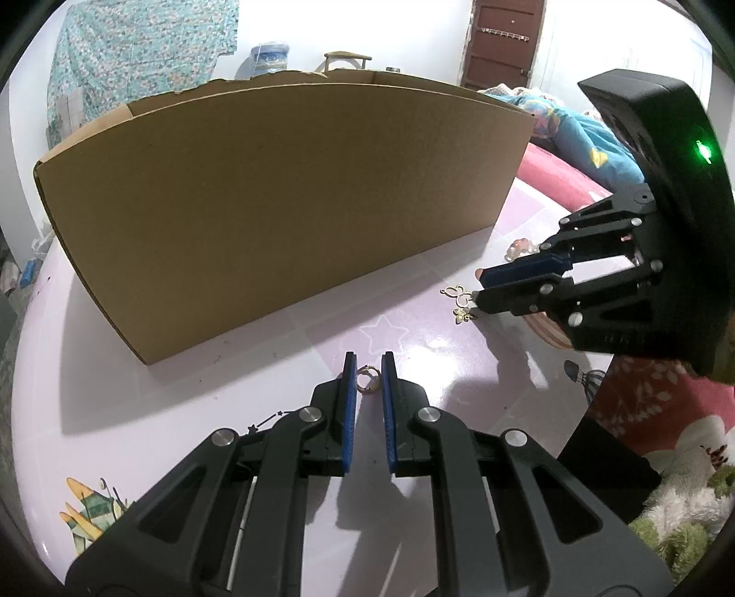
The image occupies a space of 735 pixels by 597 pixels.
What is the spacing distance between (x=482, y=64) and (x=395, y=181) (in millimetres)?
3264

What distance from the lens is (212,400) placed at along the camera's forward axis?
0.109 metres

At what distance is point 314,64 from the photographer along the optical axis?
1.525 metres

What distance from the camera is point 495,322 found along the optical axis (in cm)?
16.1

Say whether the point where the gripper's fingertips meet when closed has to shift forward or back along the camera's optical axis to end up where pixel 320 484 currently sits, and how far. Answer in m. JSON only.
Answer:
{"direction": "back", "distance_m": 0.039}

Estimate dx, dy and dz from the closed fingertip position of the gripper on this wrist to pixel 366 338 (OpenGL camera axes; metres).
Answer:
(-0.001, 0.013, -0.013)

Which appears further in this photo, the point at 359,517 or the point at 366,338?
the point at 366,338

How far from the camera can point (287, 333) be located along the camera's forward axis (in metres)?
0.140

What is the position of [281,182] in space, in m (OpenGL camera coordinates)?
(-0.033, 0.043, -0.098)

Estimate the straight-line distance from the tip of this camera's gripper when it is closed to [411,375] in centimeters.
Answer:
2.1

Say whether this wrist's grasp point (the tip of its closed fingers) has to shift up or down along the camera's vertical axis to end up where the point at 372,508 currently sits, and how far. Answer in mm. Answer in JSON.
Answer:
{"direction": "down", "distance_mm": 48}

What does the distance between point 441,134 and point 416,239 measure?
0.236 feet

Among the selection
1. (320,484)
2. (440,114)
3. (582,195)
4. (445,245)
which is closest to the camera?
(320,484)

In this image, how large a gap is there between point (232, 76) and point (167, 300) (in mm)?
2023

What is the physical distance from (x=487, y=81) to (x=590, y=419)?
3249 millimetres

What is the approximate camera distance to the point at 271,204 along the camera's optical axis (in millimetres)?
102

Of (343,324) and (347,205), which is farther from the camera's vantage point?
(343,324)

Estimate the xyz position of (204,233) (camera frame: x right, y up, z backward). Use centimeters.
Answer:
(-6.2, 2.3, -9.2)

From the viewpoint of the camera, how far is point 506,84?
6.559 feet

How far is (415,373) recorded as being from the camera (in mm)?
133

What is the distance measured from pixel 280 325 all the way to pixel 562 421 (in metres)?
0.163

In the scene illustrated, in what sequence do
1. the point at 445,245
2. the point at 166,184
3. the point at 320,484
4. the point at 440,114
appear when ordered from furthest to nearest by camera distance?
the point at 445,245, the point at 440,114, the point at 320,484, the point at 166,184

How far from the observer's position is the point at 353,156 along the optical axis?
10.9 centimetres

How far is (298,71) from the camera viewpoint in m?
0.222

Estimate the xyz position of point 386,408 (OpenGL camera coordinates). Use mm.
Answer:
(6, -37, -88)

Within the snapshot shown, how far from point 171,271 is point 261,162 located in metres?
0.055

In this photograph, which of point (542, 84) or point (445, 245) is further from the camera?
point (542, 84)
